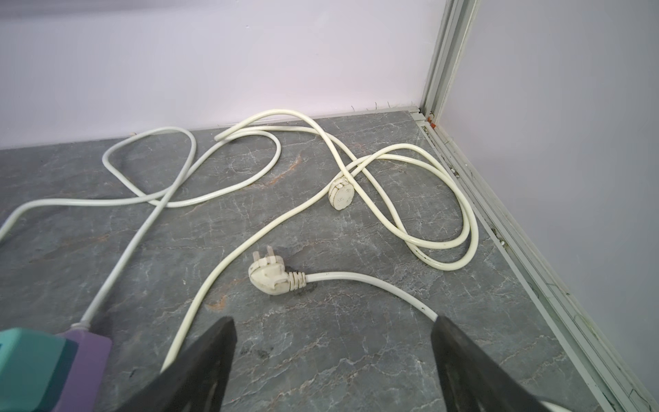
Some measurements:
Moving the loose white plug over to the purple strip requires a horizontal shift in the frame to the left.
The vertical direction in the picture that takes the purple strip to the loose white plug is up.
